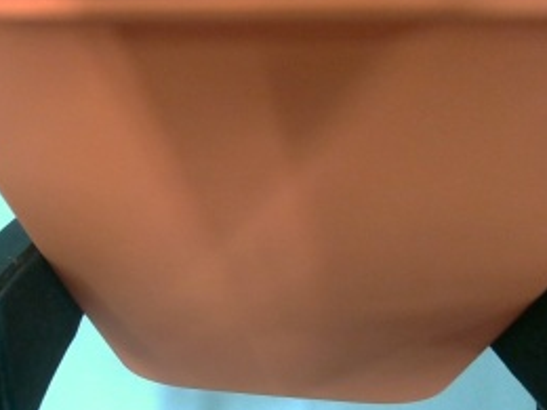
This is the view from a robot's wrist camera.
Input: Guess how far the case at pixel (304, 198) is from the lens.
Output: 52 millimetres.
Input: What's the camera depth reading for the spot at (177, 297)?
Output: 71 millimetres.
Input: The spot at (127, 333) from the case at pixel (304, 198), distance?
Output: 50 millimetres.
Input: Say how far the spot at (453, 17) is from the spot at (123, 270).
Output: 53 millimetres.
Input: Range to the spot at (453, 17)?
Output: 34 millimetres.
